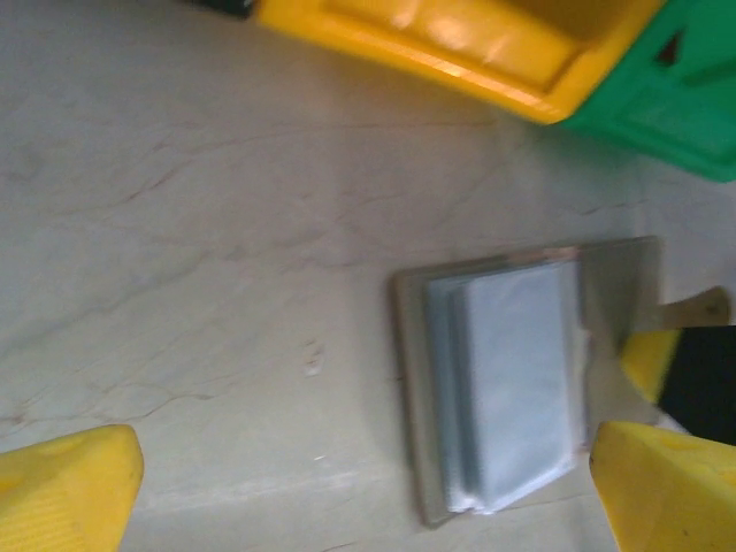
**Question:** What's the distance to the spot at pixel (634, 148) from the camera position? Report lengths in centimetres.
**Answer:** 19.8 cm

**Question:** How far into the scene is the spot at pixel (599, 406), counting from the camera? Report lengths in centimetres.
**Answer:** 22.4 cm

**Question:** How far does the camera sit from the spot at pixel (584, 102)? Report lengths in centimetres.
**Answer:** 16.7 cm

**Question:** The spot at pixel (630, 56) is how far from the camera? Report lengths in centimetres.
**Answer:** 15.5 cm

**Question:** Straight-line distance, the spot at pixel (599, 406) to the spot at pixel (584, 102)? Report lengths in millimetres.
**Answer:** 146 mm

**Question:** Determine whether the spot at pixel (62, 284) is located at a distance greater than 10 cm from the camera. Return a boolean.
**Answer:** True

